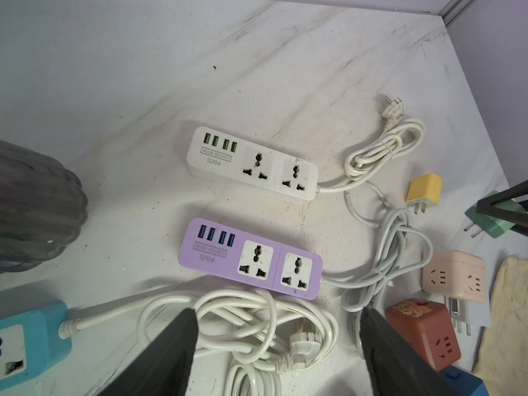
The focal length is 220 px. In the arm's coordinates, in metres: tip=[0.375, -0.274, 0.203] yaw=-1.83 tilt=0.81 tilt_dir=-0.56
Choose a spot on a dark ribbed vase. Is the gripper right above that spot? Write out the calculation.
Dark ribbed vase: pixel (21, 212)
Spot straight below the gripper: (239, 289)
Gap right in the image ≈ -0.162 m
Gap up in the image ≈ 0.055 m
Image right, in the arm's axes = (cos(yaw), sin(yaw)) = (cos(-1.83), sin(-1.83)) = (-0.256, -0.967)
Image up, in the arm's axes = (-sin(yaw), cos(yaw)) = (0.967, -0.256)
Move = gap right × image right + gap up × image up = -0.162 × (-0.256, -0.967) + 0.055 × (0.967, -0.256) = (0.095, 0.143) m
Target = tip + move = (0.375, -0.274) + (0.095, 0.143) = (0.470, -0.131) m
Length of the move = √(0.095² + 0.143²) = 0.172 m
Lined up (within 0.02 m)? 0.172 ≥ 0.02, so no
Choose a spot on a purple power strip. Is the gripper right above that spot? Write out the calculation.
Purple power strip: pixel (249, 258)
Spot straight below the gripper: (239, 289)
Gap right in the image ≈ 0.009 m
Gap up in the image ≈ 0.030 m
Image right, in the arm's axes = (cos(yaw), sin(yaw)) = (cos(-1.83), sin(-1.83)) = (-0.256, -0.967)
Image up, in the arm's axes = (-sin(yaw), cos(yaw)) = (0.967, -0.256)
Move = gap right × image right + gap up × image up = 0.009 × (-0.256, -0.967) + 0.030 × (0.967, -0.256) = (0.027, -0.016) m
Target = tip + move = (0.375, -0.274) + (0.027, -0.016) = (0.402, -0.290) m
Length of the move = √(0.027² + (-0.016)²) = 0.031 m
Lined up (within 0.02 m)? 0.031 ≥ 0.02, so no
